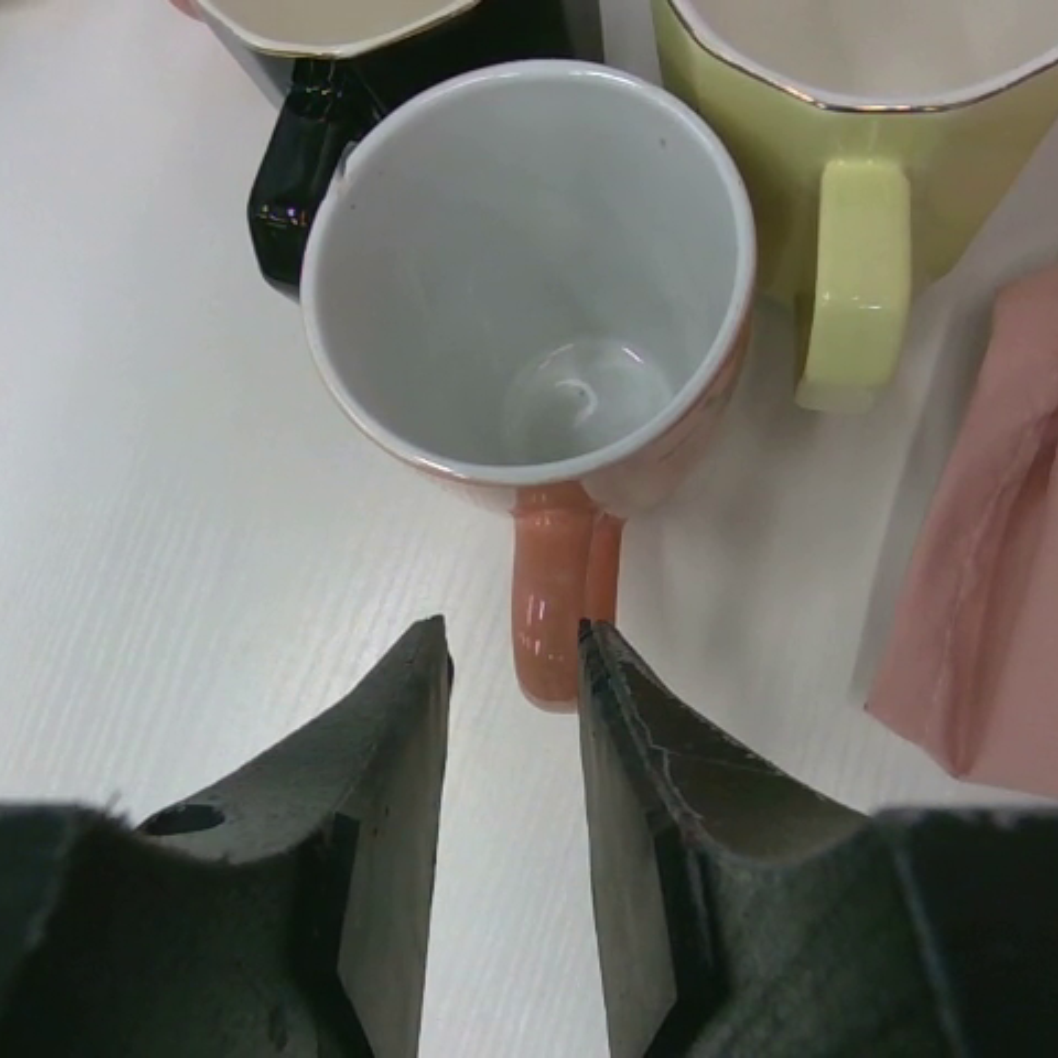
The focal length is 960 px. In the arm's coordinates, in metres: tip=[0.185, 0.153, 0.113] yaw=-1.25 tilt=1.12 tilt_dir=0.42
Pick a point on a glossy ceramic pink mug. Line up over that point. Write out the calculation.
Glossy ceramic pink mug: pixel (534, 258)
Spot straight below the gripper: (546, 656)
Error right in the image ≈ -0.006 m
Error up in the image ≈ 0.094 m
Image right, in the arm's axes = (cos(yaw), sin(yaw)) = (cos(-1.25), sin(-1.25)) = (0.315, -0.949)
Image up, in the arm's axes = (-sin(yaw), cos(yaw)) = (0.949, 0.315)
Move = error right × image right + error up × image up = -0.006 × (0.315, -0.949) + 0.094 × (0.949, 0.315) = (0.087, 0.035) m
Goal = tip + move = (0.185, 0.153) + (0.087, 0.035) = (0.272, 0.188) m
Length of the move = √(0.087² + 0.035²) = 0.094 m
Lined up to begin with (within 0.02 m)? 0.094 ≥ 0.02, so no
